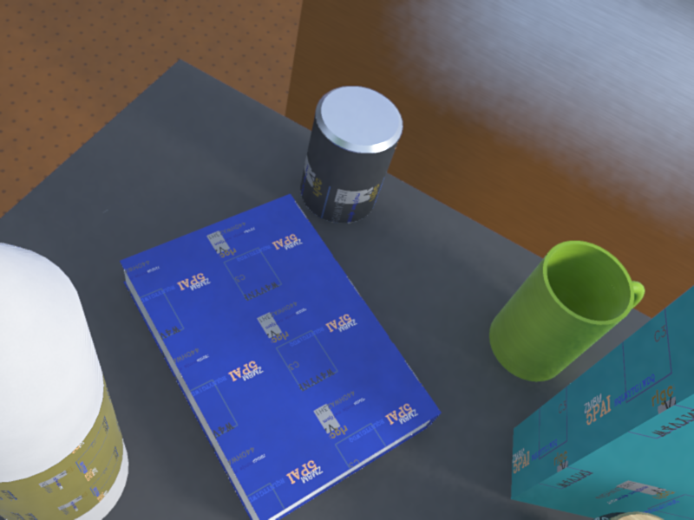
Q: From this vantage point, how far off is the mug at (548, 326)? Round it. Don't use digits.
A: fifty-two centimetres
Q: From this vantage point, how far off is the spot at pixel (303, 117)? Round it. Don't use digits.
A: one hundred fourteen centimetres
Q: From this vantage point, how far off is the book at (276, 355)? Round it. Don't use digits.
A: fifty-two centimetres
